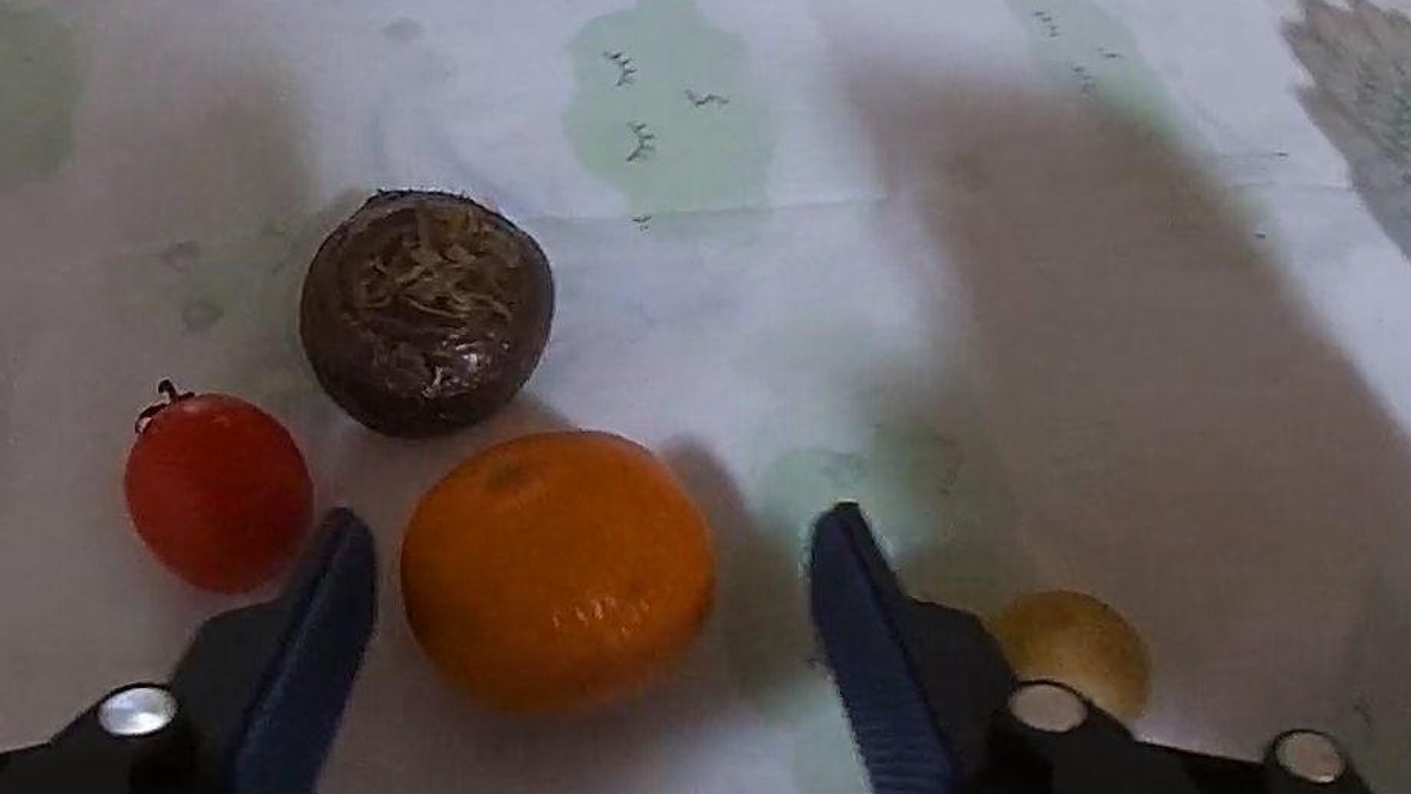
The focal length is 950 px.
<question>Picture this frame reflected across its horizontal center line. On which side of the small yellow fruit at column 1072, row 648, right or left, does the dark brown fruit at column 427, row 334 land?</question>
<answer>left</answer>
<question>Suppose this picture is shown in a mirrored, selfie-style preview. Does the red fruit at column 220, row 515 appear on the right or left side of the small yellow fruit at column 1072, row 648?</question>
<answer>right</answer>
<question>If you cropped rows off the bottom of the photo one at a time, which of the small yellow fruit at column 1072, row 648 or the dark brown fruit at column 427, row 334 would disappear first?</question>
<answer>the small yellow fruit</answer>
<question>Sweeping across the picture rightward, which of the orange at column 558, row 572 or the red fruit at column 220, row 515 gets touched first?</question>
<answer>the red fruit</answer>
